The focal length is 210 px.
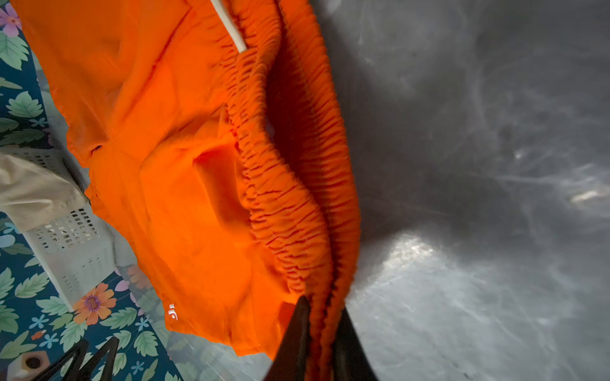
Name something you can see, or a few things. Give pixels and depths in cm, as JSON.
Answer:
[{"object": "elastic waistband", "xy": [290, 184], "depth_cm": 9.1}]

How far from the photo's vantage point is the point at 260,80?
96mm

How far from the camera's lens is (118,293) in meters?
0.648

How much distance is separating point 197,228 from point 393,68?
20.1 centimetres

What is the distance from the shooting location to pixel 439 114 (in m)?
0.081

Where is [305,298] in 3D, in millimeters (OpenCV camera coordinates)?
(-5, 44, 88)

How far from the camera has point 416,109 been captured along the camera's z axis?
0.278ft

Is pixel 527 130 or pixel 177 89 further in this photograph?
pixel 177 89

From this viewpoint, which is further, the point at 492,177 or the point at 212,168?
the point at 212,168

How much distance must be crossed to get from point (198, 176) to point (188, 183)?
4.3cm

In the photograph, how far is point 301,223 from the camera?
90mm

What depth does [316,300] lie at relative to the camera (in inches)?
3.07

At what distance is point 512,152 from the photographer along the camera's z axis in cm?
7.3

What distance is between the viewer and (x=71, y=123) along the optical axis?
302 mm

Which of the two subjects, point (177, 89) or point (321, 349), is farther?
point (177, 89)

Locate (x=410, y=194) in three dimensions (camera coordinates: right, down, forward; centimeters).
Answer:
(4.1, 0.4, 9.7)

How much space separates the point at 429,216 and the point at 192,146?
15.1 cm

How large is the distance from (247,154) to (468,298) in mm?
120
